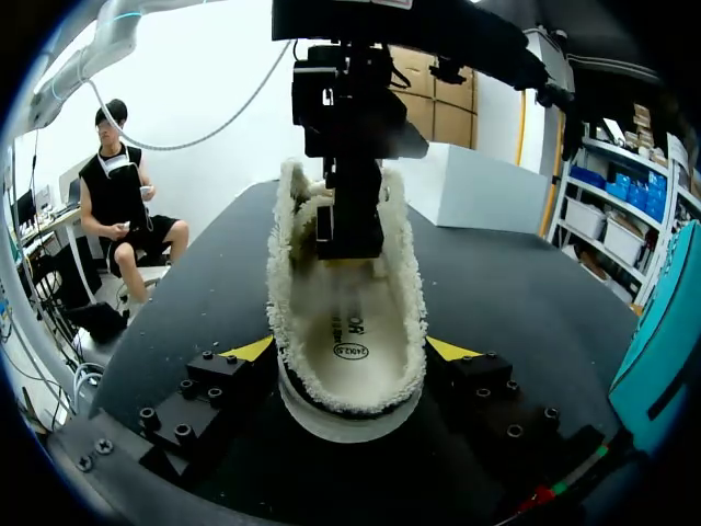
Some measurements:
how far away is the point at (221, 84) from the point at (266, 101)
(in m) No need to be exact. Answer in JSON.
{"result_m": 0.37}
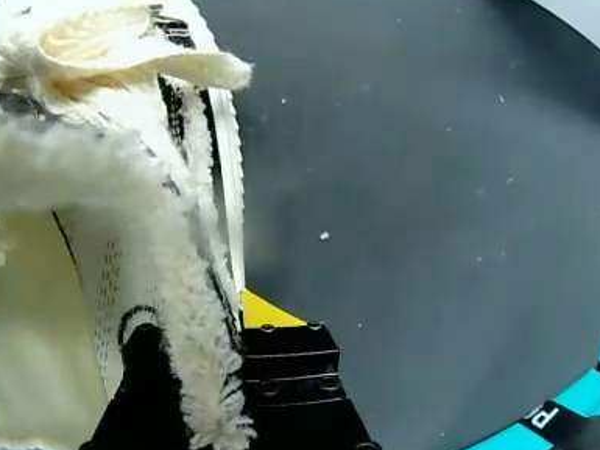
how far away is the point at (513, 130) from the point at (432, 293)
(in m) No need to be exact. Answer in JSON.
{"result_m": 0.11}
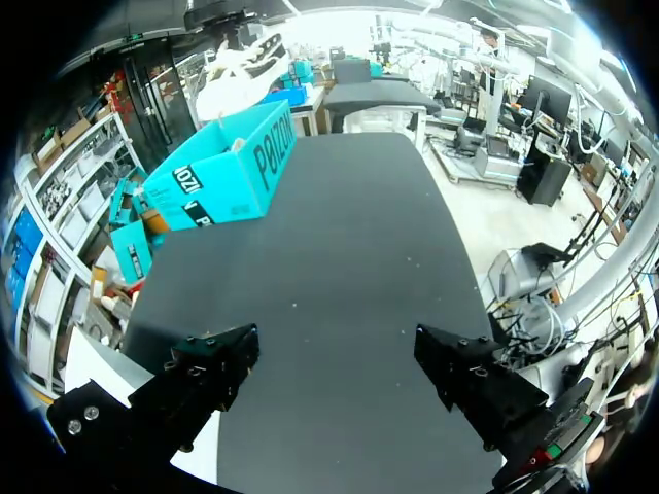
how far away is the point at (298, 199) from the point at (184, 112)
(in m) No need to be exact. Answer in JSON.
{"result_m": 3.78}
